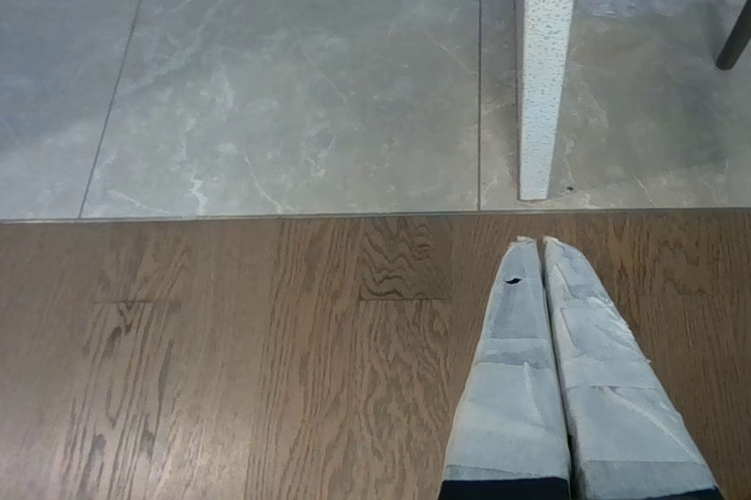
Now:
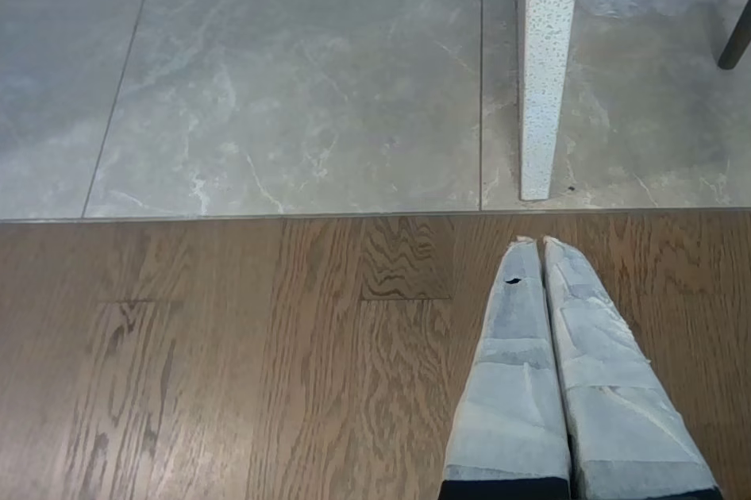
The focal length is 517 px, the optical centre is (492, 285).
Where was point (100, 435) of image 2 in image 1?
[97, 436]
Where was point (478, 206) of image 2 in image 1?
[477, 206]
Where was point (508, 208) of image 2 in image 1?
[507, 208]
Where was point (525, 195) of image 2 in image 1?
[524, 195]
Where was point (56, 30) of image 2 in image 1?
[53, 29]
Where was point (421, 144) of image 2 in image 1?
[419, 144]
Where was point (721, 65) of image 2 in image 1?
[719, 65]
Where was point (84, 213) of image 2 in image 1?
[81, 213]
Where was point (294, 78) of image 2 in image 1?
[293, 78]
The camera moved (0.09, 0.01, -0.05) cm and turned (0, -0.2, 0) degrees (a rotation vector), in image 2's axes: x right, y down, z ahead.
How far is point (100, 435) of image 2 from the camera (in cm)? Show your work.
Same point in image 1: (97, 436)
Lens distortion: small
With the camera's turn undone = (97, 436) rotated by (0, 0.2, 0) degrees = (100, 436)
Disparity in y = 436 - 435 = 1 px, too small to triangulate
Estimated depth: about 69.2 cm
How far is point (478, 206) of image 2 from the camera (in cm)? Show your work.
Same point in image 1: (477, 206)
Lens distortion: small
With the camera's turn undone = (477, 206) rotated by (0, 0.2, 0) degrees = (479, 206)
Disparity in x = 479 - 478 = 1 px, too small to triangulate
Estimated depth: about 78.2 cm
